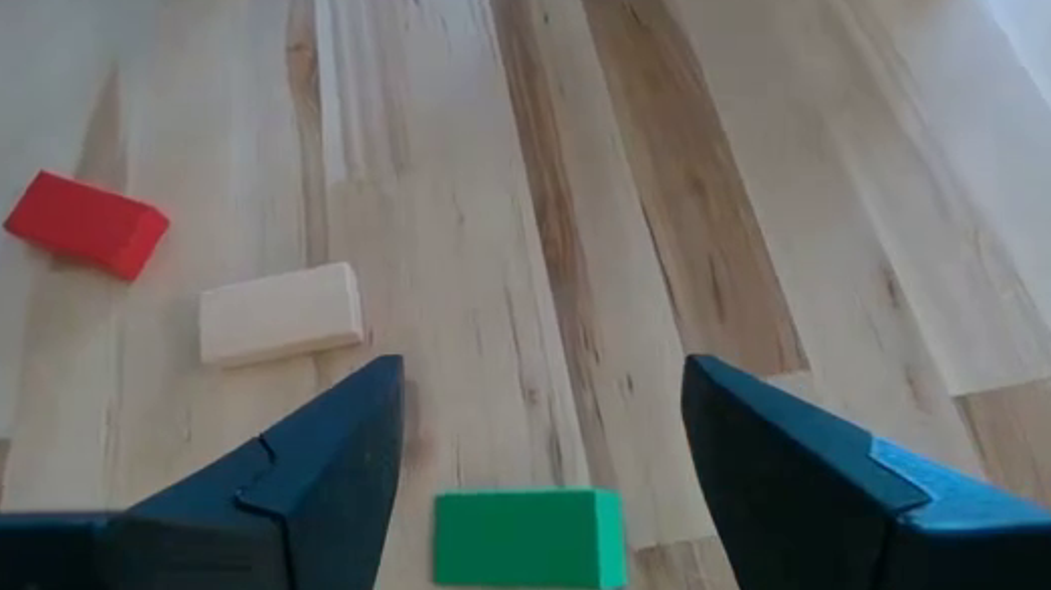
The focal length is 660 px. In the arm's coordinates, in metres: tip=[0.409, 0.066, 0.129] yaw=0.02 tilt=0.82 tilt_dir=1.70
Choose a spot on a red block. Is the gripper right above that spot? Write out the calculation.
Red block: pixel (81, 220)
Spot straight below the gripper: (565, 482)
Offset right in the picture ≈ -0.200 m
Offset up in the picture ≈ 0.109 m
Picture right, in the arm's axes = (cos(yaw), sin(yaw)) = (cos(0.02), sin(0.02)) = (1.000, 0.020)
Picture up, in the arm's axes = (-sin(yaw), cos(yaw)) = (-0.020, 1.000)
Move = offset right * picture right + offset up * picture up = -0.200 * (1.000, 0.020) + 0.109 * (-0.020, 1.000) = (-0.202, 0.105) m
Target = tip + move = (0.409, 0.066) + (-0.202, 0.105) = (0.207, 0.171) m
Length of the move = sqrt((-0.202)^2 + 0.105^2) = 0.228 m
Lined up (within 0.02 m)? 0.228 >= 0.02, so no
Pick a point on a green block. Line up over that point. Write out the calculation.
Green block: pixel (524, 538)
Spot straight below the gripper: (565, 482)
Offset right in the picture ≈ -0.013 m
Offset up in the picture ≈ -0.017 m
Picture right, in the arm's axes = (cos(yaw), sin(yaw)) = (cos(0.02), sin(0.02)) = (1.000, 0.020)
Picture up, in the arm's axes = (-sin(yaw), cos(yaw)) = (-0.020, 1.000)
Move = offset right * picture right + offset up * picture up = -0.013 * (1.000, 0.020) + (-0.017) * (-0.020, 1.000) = (-0.013, -0.017) m
Target = tip + move = (0.409, 0.066) + (-0.013, -0.017) = (0.396, 0.049) m
Length of the move = sqrt((-0.013)^2 + (-0.017)^2) = 0.021 m
Already lined up (within 0.02 m)? 0.021 >= 0.02, so no
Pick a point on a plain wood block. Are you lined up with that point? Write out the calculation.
Plain wood block: pixel (286, 315)
Spot straight below the gripper: (565, 482)
Offset right in the picture ≈ -0.104 m
Offset up in the picture ≈ 0.064 m
Picture right, in the arm's axes = (cos(yaw), sin(yaw)) = (cos(0.02), sin(0.02)) = (1.000, 0.020)
Picture up, in the arm's axes = (-sin(yaw), cos(yaw)) = (-0.020, 1.000)
Move = offset right * picture right + offset up * picture up = -0.104 * (1.000, 0.020) + 0.064 * (-0.020, 1.000) = (-0.105, 0.062) m
Target = tip + move = (0.409, 0.066) + (-0.105, 0.062) = (0.304, 0.128) m
Length of the move = sqrt((-0.105)^2 + 0.062^2) = 0.122 m
Lined up (within 0.02 m)? 0.122 >= 0.02, so no
